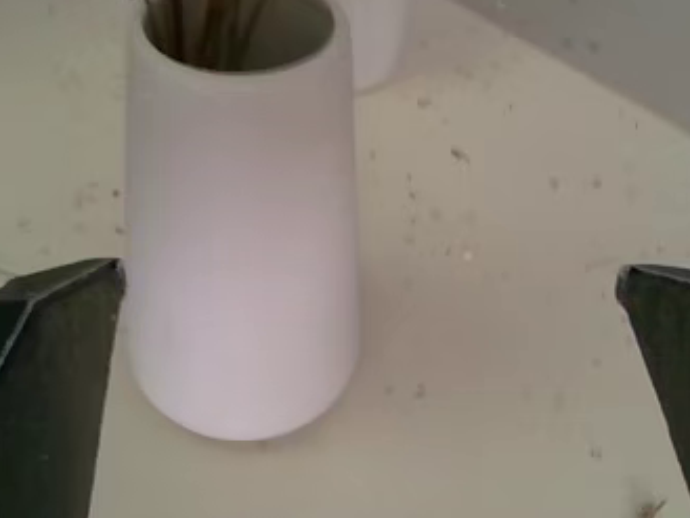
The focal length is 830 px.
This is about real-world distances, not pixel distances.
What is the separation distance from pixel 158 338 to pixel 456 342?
116mm

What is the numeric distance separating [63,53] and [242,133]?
26.5 cm

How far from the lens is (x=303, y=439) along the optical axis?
0.281 meters

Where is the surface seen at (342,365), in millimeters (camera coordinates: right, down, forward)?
(-1, 35, 276)

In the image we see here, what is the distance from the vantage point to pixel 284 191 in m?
0.211

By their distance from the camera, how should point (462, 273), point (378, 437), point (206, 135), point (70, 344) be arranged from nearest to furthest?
point (70, 344), point (206, 135), point (378, 437), point (462, 273)

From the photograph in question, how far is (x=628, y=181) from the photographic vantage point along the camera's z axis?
392 mm

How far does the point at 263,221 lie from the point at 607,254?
194 mm

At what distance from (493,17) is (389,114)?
0.383 ft

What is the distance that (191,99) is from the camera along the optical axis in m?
0.192

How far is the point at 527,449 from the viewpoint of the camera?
0.948 ft

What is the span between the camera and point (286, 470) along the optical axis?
274 mm

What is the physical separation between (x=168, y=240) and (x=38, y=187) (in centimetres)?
15.0

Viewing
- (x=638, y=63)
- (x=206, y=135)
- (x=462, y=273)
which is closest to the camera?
(x=206, y=135)

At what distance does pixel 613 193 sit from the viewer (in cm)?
38.5

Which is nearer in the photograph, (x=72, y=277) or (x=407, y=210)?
(x=72, y=277)

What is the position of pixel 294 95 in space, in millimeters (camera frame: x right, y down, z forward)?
(-12, -39, 195)

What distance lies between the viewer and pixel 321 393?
271 mm

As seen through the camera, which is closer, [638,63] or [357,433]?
[357,433]

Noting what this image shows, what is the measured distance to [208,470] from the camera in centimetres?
27.1

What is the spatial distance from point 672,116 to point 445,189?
5.52 inches

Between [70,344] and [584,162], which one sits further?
[584,162]

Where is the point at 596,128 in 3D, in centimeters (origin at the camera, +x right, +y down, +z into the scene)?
(12.5, -6.5, 41.7)
